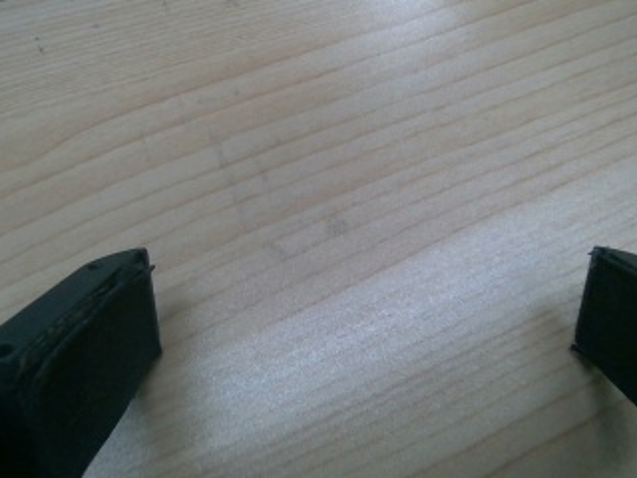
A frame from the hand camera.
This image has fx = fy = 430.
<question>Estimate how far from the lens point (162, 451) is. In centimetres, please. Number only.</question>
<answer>8.8</answer>
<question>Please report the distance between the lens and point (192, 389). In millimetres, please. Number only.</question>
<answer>93</answer>
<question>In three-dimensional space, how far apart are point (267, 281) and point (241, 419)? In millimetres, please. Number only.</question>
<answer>31</answer>
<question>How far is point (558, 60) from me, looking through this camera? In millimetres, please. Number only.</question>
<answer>134</answer>
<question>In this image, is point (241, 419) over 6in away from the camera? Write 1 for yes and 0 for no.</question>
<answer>0</answer>
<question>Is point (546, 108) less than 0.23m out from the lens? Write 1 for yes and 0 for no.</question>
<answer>1</answer>
